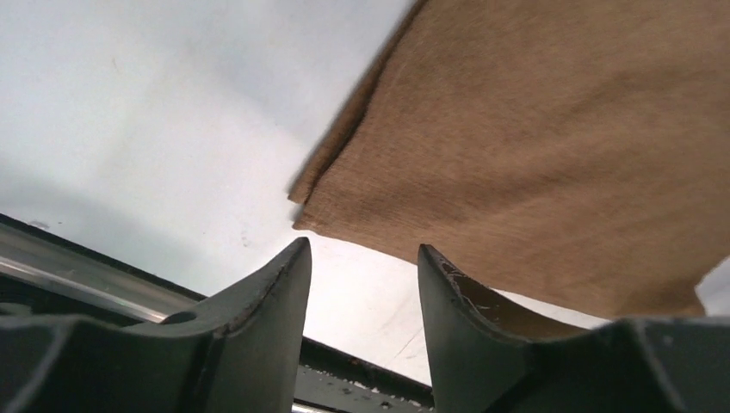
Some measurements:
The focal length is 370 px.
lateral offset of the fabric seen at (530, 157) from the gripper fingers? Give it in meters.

For the fabric seen at (530, 157): 0.102 metres right.

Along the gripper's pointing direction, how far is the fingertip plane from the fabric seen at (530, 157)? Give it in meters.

0.086 metres or so.

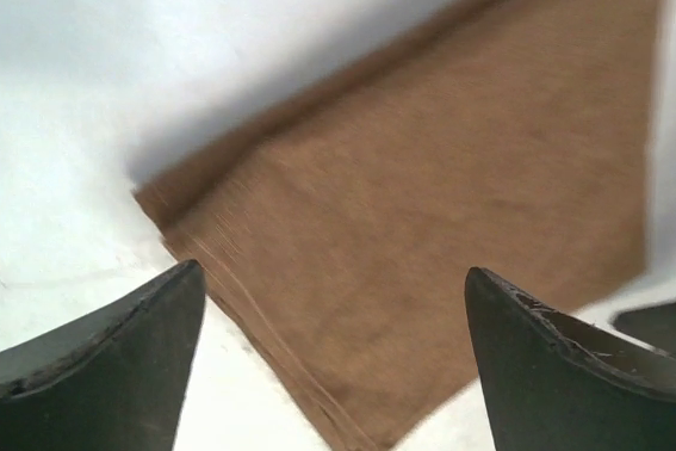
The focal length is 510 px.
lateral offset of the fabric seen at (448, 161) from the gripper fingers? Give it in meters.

For the fabric seen at (448, 161): 0.054 metres right.

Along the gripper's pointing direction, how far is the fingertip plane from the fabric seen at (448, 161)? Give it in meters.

0.090 metres or so.

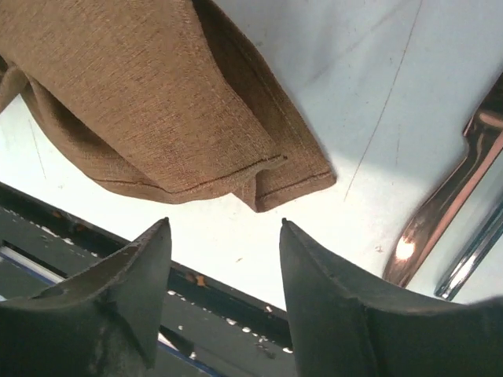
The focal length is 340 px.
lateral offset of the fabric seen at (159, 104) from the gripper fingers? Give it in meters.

For the fabric seen at (159, 104): 0.035 metres left.

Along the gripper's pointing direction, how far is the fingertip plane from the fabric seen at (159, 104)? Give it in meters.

0.069 metres or so.

